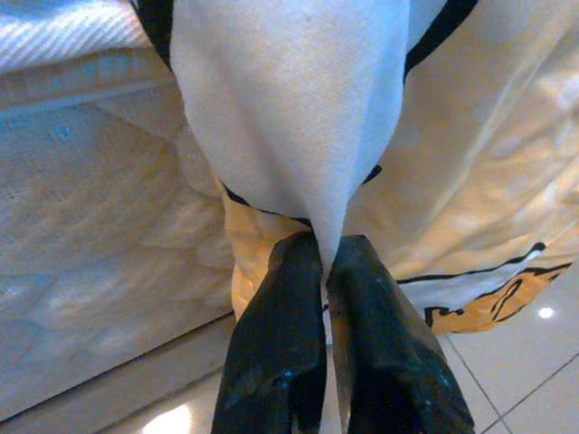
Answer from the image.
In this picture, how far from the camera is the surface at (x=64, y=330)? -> About 15.6 centimeters.
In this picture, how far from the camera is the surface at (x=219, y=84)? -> About 6.3 centimeters.
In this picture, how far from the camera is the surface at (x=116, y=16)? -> About 6.2 centimeters.
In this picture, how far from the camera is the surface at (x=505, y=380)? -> About 61.9 centimeters.
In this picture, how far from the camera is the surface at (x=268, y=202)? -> About 8.4 centimeters.
